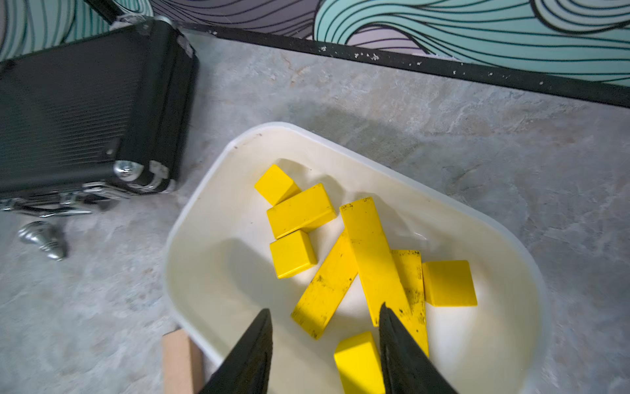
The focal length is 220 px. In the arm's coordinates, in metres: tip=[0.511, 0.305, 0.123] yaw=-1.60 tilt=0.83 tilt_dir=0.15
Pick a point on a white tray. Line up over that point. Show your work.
White tray: pixel (489, 341)
Spot straight below the gripper: (342, 302)
Offset right in the picture ≈ 0.098 m
Offset up in the picture ≈ -0.019 m
Picture right, in the arm's axes = (cos(yaw), sin(yaw)) = (cos(-1.60), sin(-1.60)) = (-0.029, -1.000)
Picture up, in the arm's axes = (-sin(yaw), cos(yaw)) = (1.000, -0.029)
Move = offset right × picture right + offset up × picture up = 0.098 × (-0.029, -1.000) + (-0.019) × (1.000, -0.029) = (-0.022, -0.097) m
Goal = tip + move = (0.511, 0.305) + (-0.022, -0.097) = (0.489, 0.208) m
Distance to move = √((-0.022)² + (-0.097)²) = 0.099 m
Lined up before the move (within 0.02 m)? 0.099 ≥ 0.02, so no
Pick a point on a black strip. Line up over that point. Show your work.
Black strip: pixel (567, 89)
Spot straight below the gripper: (342, 302)
Offset right in the picture ≈ 0.231 m
Offset up in the picture ≈ 0.188 m
Picture right, in the arm's axes = (cos(yaw), sin(yaw)) = (cos(-1.60), sin(-1.60)) = (-0.029, -1.000)
Picture up, in the arm's axes = (-sin(yaw), cos(yaw)) = (1.000, -0.029)
Move = offset right × picture right + offset up × picture up = 0.231 × (-0.029, -1.000) + 0.188 × (1.000, -0.029) = (0.181, -0.236) m
Goal = tip + move = (0.511, 0.305) + (0.181, -0.236) = (0.692, 0.069) m
Distance to move = √(0.181² + (-0.236)²) = 0.297 m
Lined up before the move (within 0.02 m)? 0.297 ≥ 0.02, so no
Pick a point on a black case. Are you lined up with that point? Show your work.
Black case: pixel (97, 96)
Spot straight below the gripper: (342, 302)
Offset right in the picture ≈ -0.279 m
Offset up in the picture ≈ 0.202 m
Picture right, in the arm's axes = (cos(yaw), sin(yaw)) = (cos(-1.60), sin(-1.60)) = (-0.029, -1.000)
Picture up, in the arm's axes = (-sin(yaw), cos(yaw)) = (1.000, -0.029)
Move = offset right × picture right + offset up × picture up = -0.279 × (-0.029, -1.000) + 0.202 × (1.000, -0.029) = (0.210, 0.273) m
Goal = tip + move = (0.511, 0.305) + (0.210, 0.273) = (0.721, 0.578) m
Distance to move = √(0.210² + 0.273²) = 0.344 m
Lined up (within 0.02 m)? 0.344 ≥ 0.02, so no
